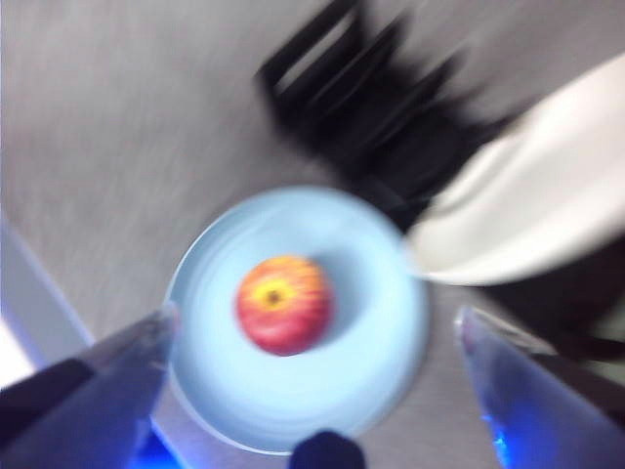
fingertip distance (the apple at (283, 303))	15.9 cm.
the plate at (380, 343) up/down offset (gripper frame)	12.7 cm down.
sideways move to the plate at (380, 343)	4.6 cm right.
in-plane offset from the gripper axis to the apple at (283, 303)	2.4 cm left and 7.6 cm down.
